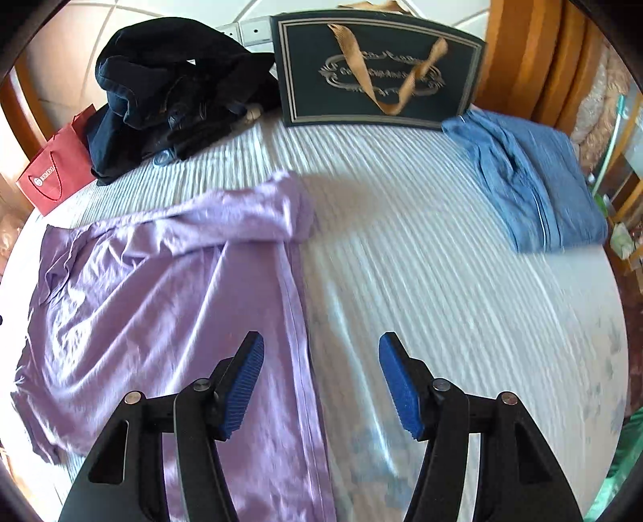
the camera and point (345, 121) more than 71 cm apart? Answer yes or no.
No.
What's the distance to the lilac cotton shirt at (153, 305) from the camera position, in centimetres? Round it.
It's about 19 cm away.
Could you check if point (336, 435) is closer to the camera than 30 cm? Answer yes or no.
Yes.
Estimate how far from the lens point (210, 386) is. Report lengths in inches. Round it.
Estimated at 3 in.
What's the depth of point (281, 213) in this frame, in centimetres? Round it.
About 20 cm from the camera.
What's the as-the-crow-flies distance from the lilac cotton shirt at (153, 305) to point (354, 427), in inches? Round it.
Approximately 8 in.
